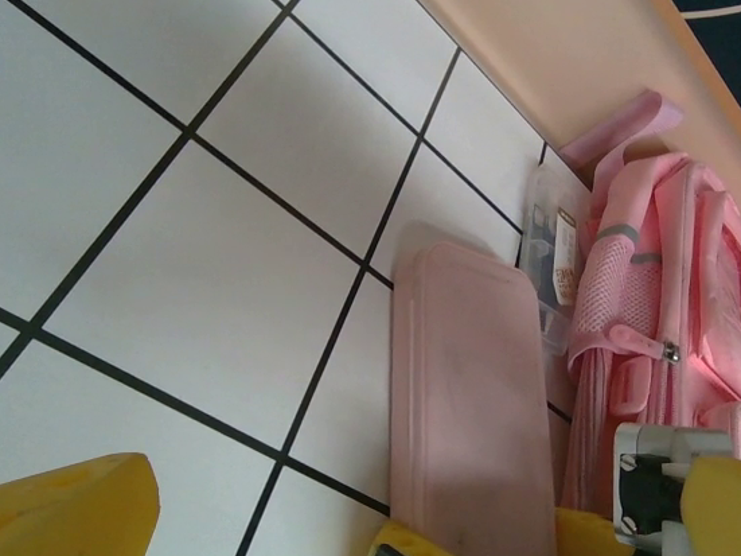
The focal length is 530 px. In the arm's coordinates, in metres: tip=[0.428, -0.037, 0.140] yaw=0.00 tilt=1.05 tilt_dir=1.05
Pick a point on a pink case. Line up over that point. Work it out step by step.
Pink case: at (468, 407)
Going straight down, the gripper lands at: (171, 491)
Error right in the image ~ 0.120 m
Error up in the image ~ 0.040 m
Image right, in the arm's axes = (cos(yaw), sin(yaw)) = (cos(0.00), sin(0.00)) = (1.000, 0.000)
Image up, in the arm's axes = (-sin(yaw), cos(yaw)) = (0.000, 1.000)
Move = error right * image right + error up * image up = 0.120 * (1.000, 0.000) + 0.040 * (0.000, 1.000) = (0.120, 0.040) m
Target = tip + move = (0.428, -0.037) + (0.120, 0.040) = (0.548, 0.003) m
Distance to move = sqrt(0.120**2 + 0.040**2) = 0.126 m
Lined up before moving (within 0.02 m)? 0.126 >= 0.02, so no
